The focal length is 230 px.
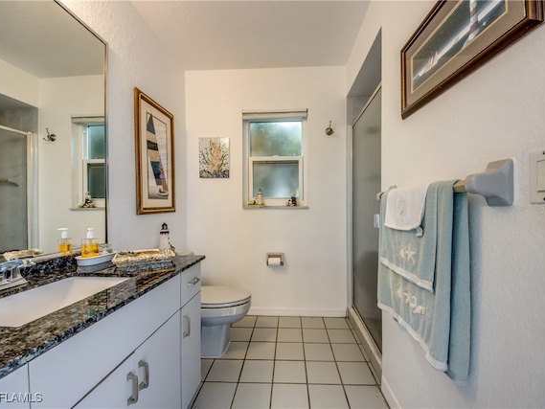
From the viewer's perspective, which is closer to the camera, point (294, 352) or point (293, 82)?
point (294, 352)

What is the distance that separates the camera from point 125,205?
1.51m

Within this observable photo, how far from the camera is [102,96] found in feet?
4.36

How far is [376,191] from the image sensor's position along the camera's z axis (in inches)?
59.5

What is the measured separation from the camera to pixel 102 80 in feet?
4.38

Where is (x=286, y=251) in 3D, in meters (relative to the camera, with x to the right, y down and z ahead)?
(0.15, 0.47, 2.27)

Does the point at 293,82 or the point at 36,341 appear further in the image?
the point at 293,82

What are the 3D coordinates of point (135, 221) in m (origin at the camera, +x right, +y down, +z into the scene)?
(-0.93, 0.12, 1.60)

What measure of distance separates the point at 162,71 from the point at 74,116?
101cm

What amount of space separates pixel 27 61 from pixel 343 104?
2126mm

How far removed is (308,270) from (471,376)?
1.61 m

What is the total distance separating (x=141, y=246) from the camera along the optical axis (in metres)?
1.65

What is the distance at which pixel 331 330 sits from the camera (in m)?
1.99

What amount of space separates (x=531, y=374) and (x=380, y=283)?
1.98 ft

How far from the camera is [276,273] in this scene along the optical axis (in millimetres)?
2286

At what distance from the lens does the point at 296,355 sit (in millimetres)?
1675

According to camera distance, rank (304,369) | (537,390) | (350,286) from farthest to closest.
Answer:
(350,286)
(304,369)
(537,390)

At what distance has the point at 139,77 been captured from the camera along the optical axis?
5.43ft

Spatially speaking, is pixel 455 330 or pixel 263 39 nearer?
pixel 455 330

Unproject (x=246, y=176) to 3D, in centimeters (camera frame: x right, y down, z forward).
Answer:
(-26, -29, 235)

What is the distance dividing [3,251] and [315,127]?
85.0 inches

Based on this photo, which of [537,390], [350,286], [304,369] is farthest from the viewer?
[350,286]
